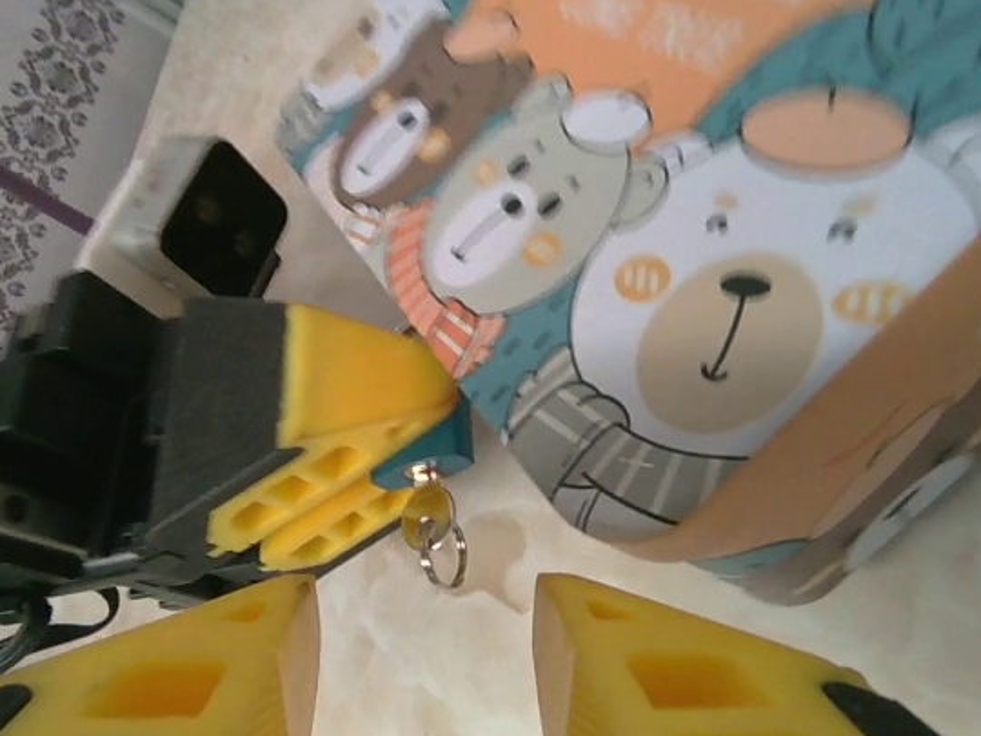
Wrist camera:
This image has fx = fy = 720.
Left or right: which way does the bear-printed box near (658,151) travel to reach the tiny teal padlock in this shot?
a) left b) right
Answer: a
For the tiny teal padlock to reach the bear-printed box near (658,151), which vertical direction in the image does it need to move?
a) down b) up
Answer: b
